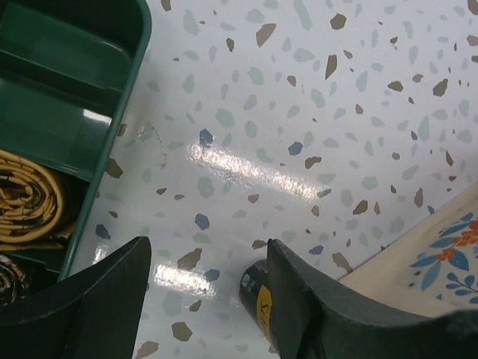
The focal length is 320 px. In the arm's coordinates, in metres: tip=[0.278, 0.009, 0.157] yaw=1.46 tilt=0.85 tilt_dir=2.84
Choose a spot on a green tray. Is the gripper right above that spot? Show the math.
Green tray: at (48, 59)
Going straight down, the gripper lands at: (179, 215)
Gap right in the picture ~ -0.107 m
Gap up in the picture ~ 0.128 m
Picture right, in the arm's axes = (cos(yaw), sin(yaw)) = (cos(1.46), sin(1.46)) = (0.111, 0.994)
Picture up, in the arm's axes = (-sin(yaw), cos(yaw)) = (-0.994, 0.111)
Move = gap right * picture right + gap up * picture up = -0.107 * (0.111, 0.994) + 0.128 * (-0.994, 0.111) = (-0.139, -0.092) m
Target = tip + move = (0.278, 0.009) + (-0.139, -0.092) = (0.139, -0.083) m
Length of the move = sqrt((-0.139)**2 + (-0.092)**2) = 0.167 m
Lined up (within 0.02 m)? 0.167 >= 0.02, so no
